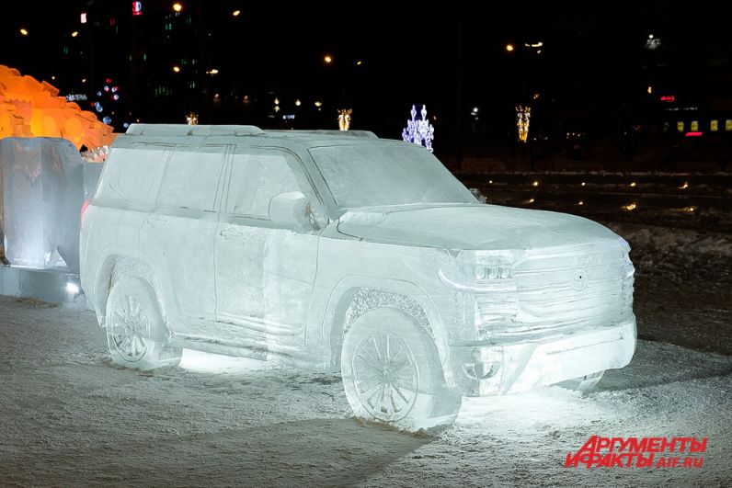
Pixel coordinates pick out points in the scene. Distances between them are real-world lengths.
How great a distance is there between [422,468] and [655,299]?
7.11 metres

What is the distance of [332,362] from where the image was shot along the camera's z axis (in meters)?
6.84

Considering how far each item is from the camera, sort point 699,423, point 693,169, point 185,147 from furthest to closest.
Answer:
point 693,169 → point 185,147 → point 699,423

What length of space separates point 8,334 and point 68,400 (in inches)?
118

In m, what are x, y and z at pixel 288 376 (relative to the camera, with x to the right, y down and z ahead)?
(-0.63, 1.08, 8.15)

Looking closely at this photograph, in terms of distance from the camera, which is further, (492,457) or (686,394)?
(686,394)

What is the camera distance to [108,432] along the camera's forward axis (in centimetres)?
651

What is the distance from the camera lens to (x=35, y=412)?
7043 millimetres

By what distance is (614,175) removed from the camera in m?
37.7

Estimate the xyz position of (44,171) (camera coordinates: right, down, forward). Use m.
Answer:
(-3.95, -0.89, 12.30)

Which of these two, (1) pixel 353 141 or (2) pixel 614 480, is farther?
(1) pixel 353 141

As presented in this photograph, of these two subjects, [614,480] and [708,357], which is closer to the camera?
[614,480]

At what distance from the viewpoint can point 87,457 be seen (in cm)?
596

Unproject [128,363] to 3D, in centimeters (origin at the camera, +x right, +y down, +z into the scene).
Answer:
(-200, 100, 840)

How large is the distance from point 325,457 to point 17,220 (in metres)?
7.92

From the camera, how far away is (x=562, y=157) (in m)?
58.4

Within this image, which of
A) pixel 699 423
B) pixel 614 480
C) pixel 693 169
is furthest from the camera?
pixel 693 169

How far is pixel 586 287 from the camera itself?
21.4 ft

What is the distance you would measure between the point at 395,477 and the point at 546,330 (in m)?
1.43

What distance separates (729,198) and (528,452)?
2077cm

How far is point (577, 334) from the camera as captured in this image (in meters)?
6.34

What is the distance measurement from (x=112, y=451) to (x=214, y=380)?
79.7 inches

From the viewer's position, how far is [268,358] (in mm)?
7191
